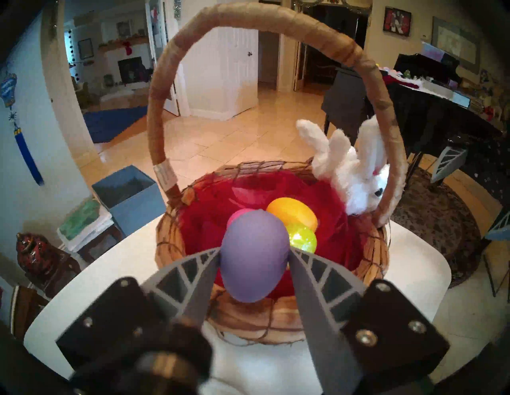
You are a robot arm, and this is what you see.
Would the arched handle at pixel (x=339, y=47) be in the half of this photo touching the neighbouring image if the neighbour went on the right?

Yes

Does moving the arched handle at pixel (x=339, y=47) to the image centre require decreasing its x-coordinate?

Yes

